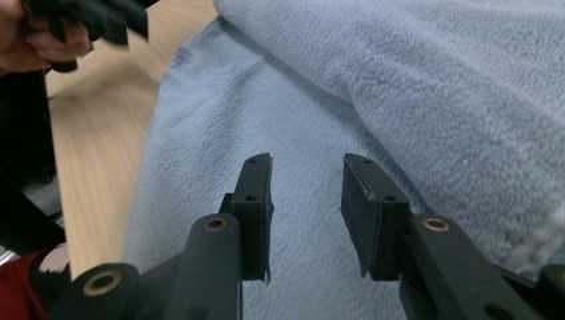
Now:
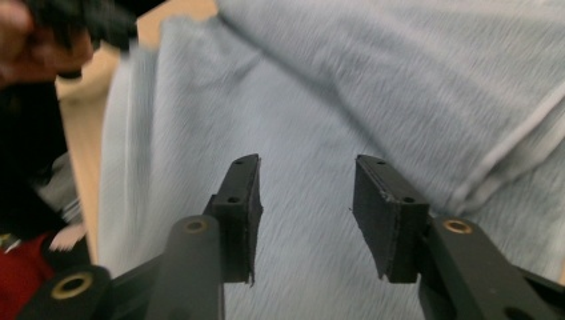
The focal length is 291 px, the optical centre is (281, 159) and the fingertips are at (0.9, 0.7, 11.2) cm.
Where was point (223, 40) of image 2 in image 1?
[223, 43]
